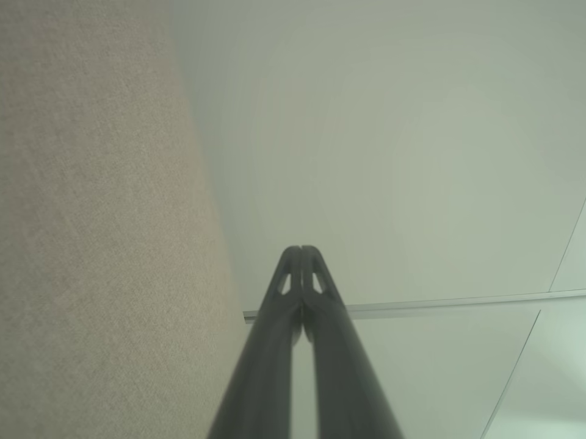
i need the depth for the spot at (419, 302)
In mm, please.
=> 930 mm
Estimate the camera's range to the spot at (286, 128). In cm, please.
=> 71.0 cm
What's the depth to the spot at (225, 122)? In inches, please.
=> 27.9 in
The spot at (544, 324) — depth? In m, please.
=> 0.935 m
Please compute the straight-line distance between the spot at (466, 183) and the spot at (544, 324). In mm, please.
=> 641 mm
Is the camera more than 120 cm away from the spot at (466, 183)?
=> no
